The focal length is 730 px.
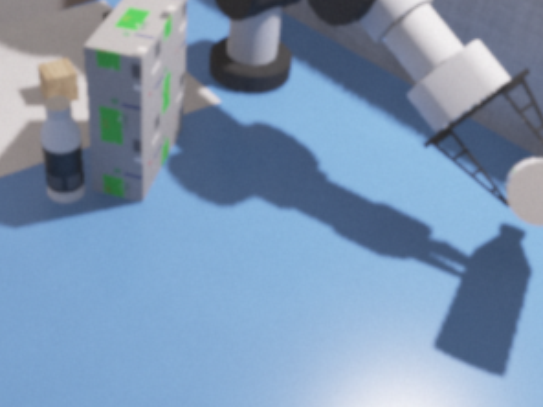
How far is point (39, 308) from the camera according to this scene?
28.72 inches

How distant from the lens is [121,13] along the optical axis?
79.9cm

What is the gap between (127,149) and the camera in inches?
32.23

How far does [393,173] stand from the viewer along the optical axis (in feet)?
3.163

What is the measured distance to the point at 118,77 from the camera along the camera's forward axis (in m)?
0.758

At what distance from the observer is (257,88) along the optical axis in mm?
1059

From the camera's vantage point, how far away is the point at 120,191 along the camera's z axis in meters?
0.864

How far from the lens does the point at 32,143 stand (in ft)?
3.040

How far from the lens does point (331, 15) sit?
81.6 cm
